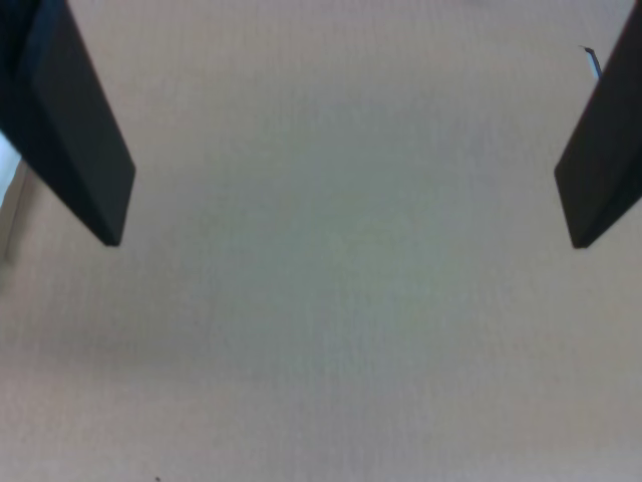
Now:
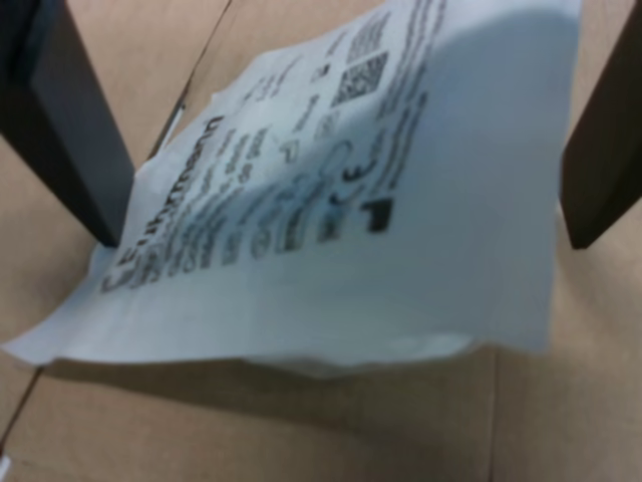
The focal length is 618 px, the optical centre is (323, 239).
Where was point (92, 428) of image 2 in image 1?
out of view
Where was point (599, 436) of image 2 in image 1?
[62, 217]
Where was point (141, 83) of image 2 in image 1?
out of view
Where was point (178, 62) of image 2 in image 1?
out of view
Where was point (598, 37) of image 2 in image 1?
[112, 25]
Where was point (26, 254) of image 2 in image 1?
out of view
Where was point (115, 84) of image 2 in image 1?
out of view
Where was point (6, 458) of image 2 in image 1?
out of view
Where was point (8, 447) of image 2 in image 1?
out of view
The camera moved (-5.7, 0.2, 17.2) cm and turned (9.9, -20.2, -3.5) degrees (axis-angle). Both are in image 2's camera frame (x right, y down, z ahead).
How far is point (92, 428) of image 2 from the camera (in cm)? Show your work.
Match in image 1: out of view, so can't triangulate
Depth by eye ≈ 9.8 cm
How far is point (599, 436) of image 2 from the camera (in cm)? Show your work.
Match in image 1: (62, 217)
Lens distortion: small
Without the rotation = (62, 217) rotated by (-9.9, 20.2, 3.5) degrees = (292, 314)
Disparity in x = 292 - 599 = -307 px
Pixels from centre = 292 - 323 = -31 px
Depth = (focal length × move right - pixels from centre × move ahead) / disparity = (618 × (-5.7) - (-31) × 17.2) / (-307) = (-3522.6 - (-533.2)) / (-307) = -2989.4 / (-307) = 9.7 cm
